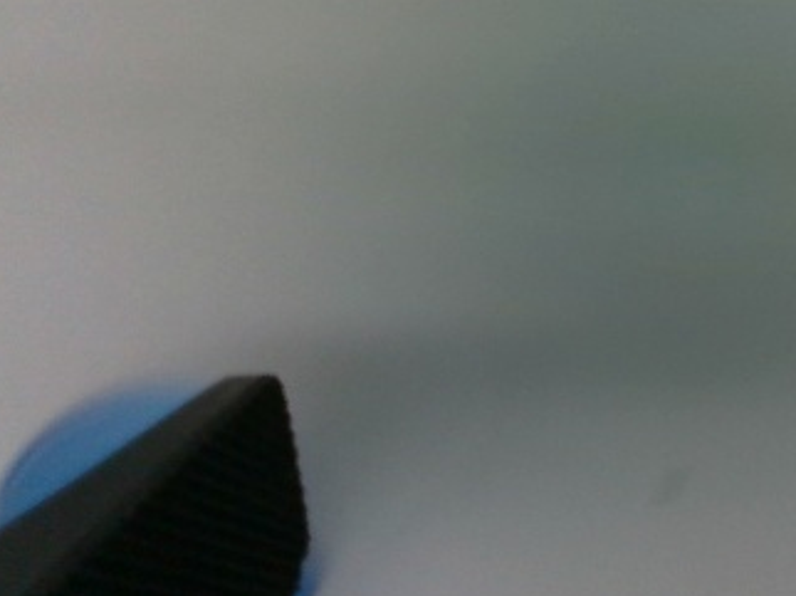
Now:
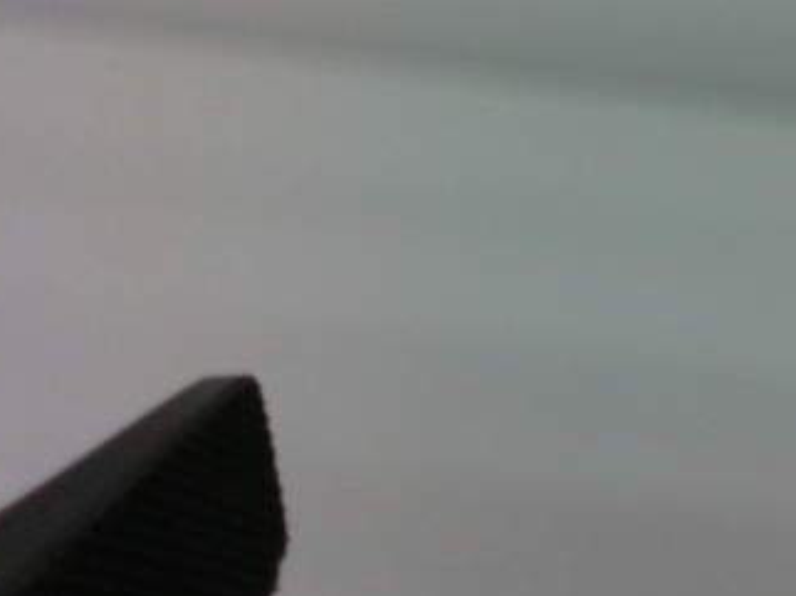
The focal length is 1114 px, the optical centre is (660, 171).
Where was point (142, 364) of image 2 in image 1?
[231, 238]
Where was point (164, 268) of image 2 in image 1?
[231, 134]
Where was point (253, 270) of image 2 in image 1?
[317, 124]
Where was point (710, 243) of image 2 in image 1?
[768, 26]
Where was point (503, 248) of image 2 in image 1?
[557, 63]
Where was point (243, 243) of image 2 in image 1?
[302, 96]
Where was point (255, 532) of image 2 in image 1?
on the gripper
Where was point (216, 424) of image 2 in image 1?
on the gripper
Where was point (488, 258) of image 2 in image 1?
[544, 76]
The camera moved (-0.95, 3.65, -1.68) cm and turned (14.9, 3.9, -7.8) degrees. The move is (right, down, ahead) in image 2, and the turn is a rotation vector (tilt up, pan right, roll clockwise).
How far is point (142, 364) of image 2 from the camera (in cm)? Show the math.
In image 1: (231, 238)
Lens distortion: small
With the camera's turn undone = (231, 238) rotated by (-14.9, -3.9, 7.8) degrees = (93, 476)
Parallax in y = 476 − 364 = 112 px
Pixels from centre = 476 − 171 = 305 px
Depth = (focal length × move down − pixels from centre × move ahead) / parallax = (1114 × 3.65 − 305 × (-1.68)) / 112 = (4066.1 − (-512.4)) / 112 = 4578.5 / 112 = 40.9 cm
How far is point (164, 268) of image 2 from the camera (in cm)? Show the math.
In image 1: (231, 134)
Lens distortion: small
With the camera's turn undone = (231, 134) rotated by (-14.9, -3.9, 7.8) degrees = (121, 363)
Parallax in y = 363 − 268 = 95 px
Pixels from centre = 363 − 171 = 192 px
Depth = (focal length × move down − pixels from centre × move ahead) / parallax = (1114 × 3.65 − 192 × (-1.68)) / 95 = (4066.1 − (-322.56)) / 95 = 4388.66 / 95 = 46.2 cm
